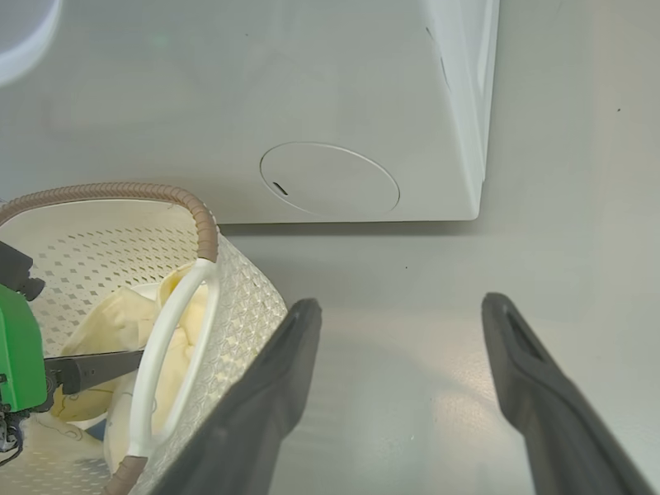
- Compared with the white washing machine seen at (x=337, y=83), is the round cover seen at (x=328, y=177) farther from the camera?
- Yes.
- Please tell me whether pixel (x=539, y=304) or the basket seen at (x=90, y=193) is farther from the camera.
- The basket seen at (x=90, y=193) sits farther back.
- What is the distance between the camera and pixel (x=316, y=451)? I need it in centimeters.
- Around 31.4 cm.
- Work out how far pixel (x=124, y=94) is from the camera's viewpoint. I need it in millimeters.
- I'd estimate 268 mm.
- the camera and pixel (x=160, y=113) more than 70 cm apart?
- No.
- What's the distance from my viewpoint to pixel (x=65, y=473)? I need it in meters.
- 0.350 m, roughly.
